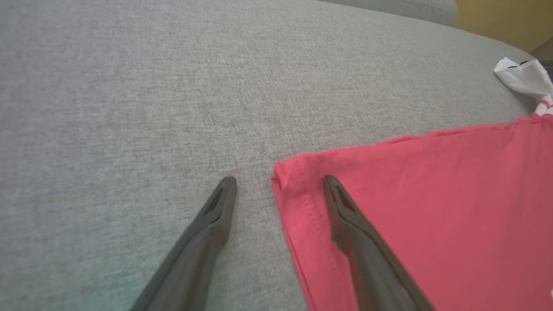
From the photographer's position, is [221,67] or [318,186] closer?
[318,186]

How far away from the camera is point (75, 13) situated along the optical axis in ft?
0.452

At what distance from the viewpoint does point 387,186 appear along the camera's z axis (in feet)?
0.428

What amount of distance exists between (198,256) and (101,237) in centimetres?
4.7

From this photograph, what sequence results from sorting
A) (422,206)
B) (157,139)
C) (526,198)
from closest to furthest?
1. (157,139)
2. (422,206)
3. (526,198)

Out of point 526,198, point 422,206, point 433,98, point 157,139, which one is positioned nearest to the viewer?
point 157,139

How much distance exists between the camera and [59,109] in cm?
10.2

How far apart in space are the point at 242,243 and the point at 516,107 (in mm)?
323

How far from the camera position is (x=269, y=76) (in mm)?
149

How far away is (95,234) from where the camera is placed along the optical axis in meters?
0.083

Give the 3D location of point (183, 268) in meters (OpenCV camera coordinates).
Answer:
(-0.026, 0.032, 0.061)

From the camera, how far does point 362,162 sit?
0.133m

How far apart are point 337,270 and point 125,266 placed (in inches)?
3.29

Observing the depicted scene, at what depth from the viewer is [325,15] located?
21.6 cm

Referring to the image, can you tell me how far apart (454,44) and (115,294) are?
39.0 cm

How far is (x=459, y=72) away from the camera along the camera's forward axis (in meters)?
0.238

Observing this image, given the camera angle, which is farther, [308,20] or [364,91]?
[308,20]

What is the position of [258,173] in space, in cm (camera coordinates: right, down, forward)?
(-0.9, 0.9, 11.2)

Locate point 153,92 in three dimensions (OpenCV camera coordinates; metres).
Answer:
(-0.065, -0.033, 0.120)

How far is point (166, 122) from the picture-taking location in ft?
0.370

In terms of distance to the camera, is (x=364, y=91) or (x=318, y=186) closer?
(x=318, y=186)

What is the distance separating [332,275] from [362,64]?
6.40 inches

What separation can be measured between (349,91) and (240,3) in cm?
11.8
